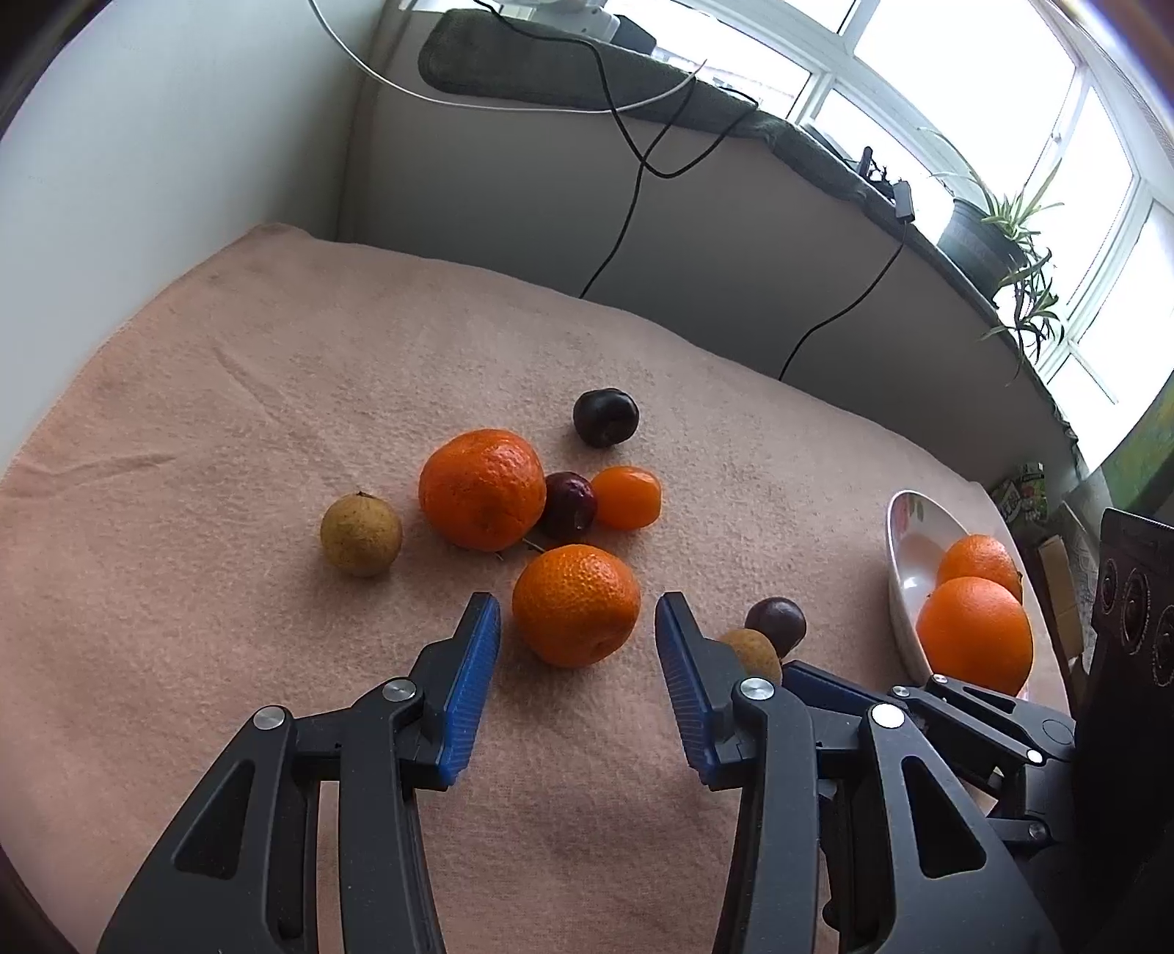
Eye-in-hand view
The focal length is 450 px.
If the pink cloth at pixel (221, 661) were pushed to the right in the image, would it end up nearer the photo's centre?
Yes
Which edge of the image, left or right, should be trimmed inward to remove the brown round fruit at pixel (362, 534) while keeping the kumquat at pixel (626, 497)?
Left
